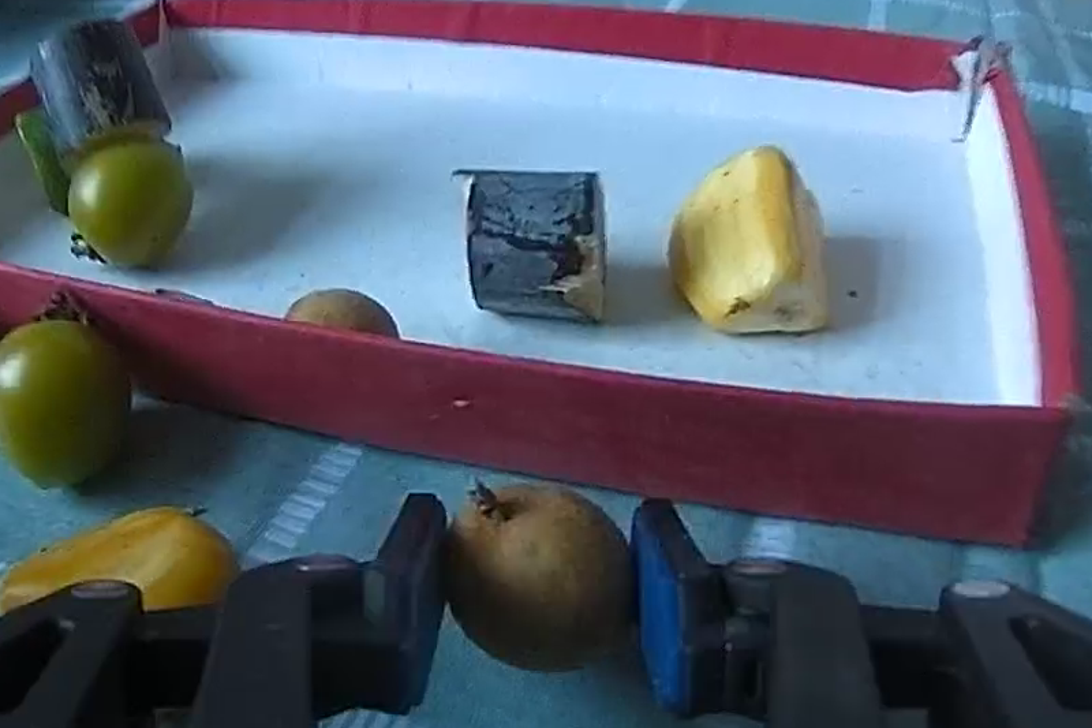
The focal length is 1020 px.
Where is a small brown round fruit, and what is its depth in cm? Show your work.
Location: (541, 579)
Edge pixels: (540, 484), (540, 671)
Size in the image = 671 - 484 = 187 px
Physical size ≈ 2.4 cm
Depth = focal length × physical size / size in the image = 1020 × 2.4 / 187 = 13.1 cm
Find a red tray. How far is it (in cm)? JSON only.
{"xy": [575, 418], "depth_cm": 18.7}
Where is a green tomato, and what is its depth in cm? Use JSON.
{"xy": [131, 204], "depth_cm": 25.8}
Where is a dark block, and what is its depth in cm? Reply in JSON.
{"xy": [104, 88], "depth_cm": 26.1}
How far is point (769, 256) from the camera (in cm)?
23.0
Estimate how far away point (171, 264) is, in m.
0.275
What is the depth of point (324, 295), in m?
0.214
